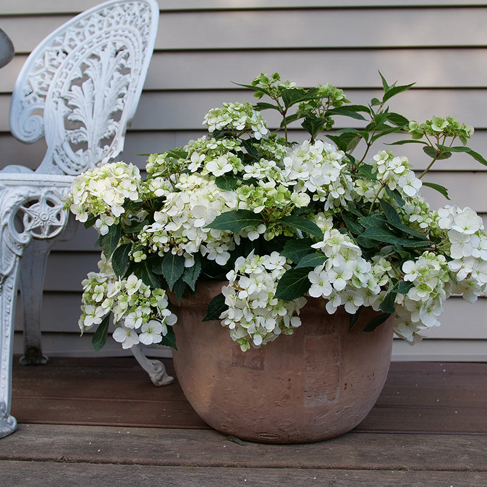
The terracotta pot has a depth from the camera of 1.3 metres.
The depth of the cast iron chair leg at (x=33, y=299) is 1.9 metres.
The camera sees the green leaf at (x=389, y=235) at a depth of 1.2 metres.
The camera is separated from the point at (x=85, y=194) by 1.3 metres.
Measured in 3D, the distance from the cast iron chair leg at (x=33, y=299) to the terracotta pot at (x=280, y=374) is 0.8 metres.
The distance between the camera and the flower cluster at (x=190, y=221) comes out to 1.2 metres.
